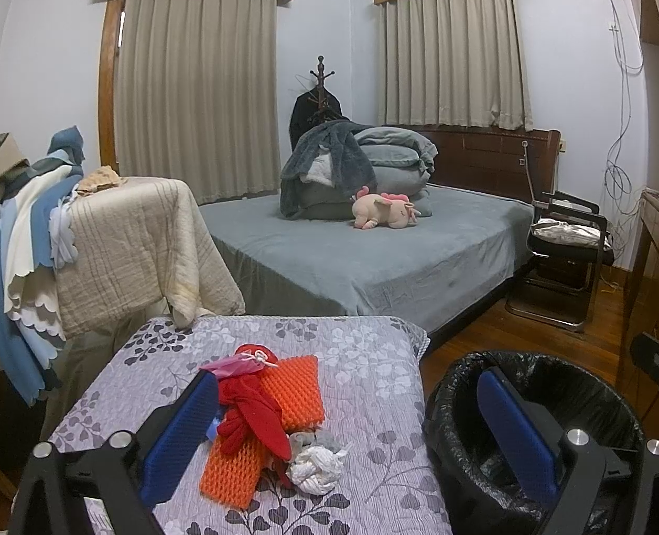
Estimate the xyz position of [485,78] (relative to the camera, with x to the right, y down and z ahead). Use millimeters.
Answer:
(1235, -1547, 2047)

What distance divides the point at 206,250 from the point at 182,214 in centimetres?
13.3

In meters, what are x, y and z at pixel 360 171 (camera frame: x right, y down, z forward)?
(0.153, -0.491, 1.578)

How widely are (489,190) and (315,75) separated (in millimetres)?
1962

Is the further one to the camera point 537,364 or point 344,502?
point 537,364

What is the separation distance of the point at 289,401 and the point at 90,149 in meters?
2.559

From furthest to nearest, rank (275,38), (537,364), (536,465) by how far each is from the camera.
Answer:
(275,38)
(537,364)
(536,465)

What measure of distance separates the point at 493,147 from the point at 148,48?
2867 mm

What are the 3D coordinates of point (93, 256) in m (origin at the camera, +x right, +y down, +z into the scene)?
(-0.501, -0.028, 0.544)

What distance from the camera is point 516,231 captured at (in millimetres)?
1624

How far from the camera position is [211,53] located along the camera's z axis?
84.05 inches

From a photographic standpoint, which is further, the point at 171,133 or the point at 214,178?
the point at 214,178

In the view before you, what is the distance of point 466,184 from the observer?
8.109ft

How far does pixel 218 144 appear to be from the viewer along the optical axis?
2.500 m

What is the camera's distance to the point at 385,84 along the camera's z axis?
2.797 metres

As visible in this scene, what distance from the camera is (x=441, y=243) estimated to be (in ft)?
4.065

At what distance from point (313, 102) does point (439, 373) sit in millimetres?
2689

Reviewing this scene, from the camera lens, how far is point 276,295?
113.4cm

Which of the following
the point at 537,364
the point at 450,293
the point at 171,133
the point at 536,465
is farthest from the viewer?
the point at 171,133

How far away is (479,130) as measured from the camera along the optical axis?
2255 millimetres

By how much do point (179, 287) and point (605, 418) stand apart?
832mm

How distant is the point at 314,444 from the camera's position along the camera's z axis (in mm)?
333

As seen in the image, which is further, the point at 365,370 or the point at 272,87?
the point at 272,87
